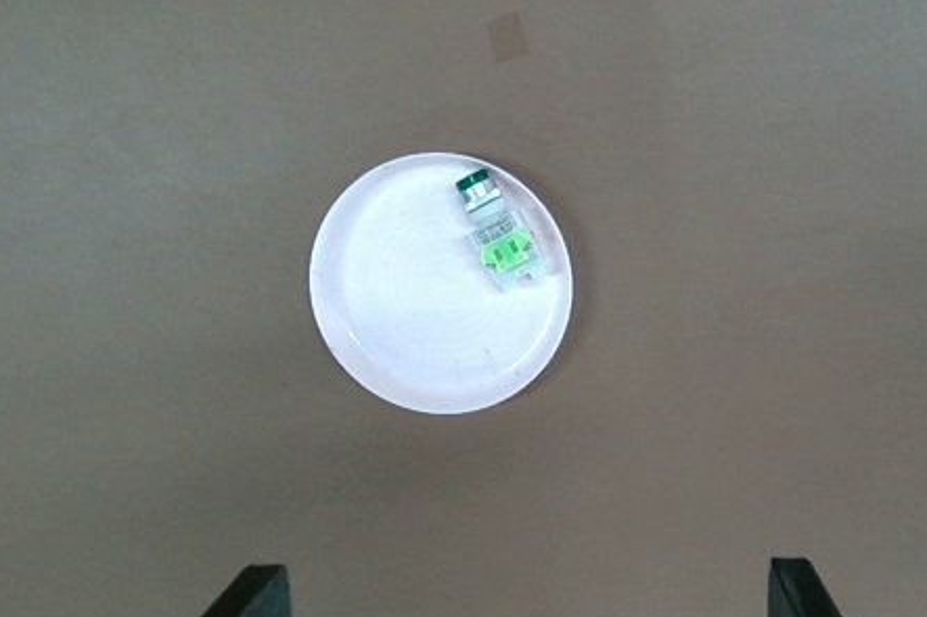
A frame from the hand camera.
How much further along its pointing direction must the tool tip go to reach the level of the plate at pixel (415, 316), in centimetres? Roughly is fine. Tell me briefly.
Answer:
That'd be 42 cm.
In this wrist-cam shot, is the plate at pixel (415, 316) on the left or the right side of the fingers? Tell me briefly.
Answer:
From what I can see, left.
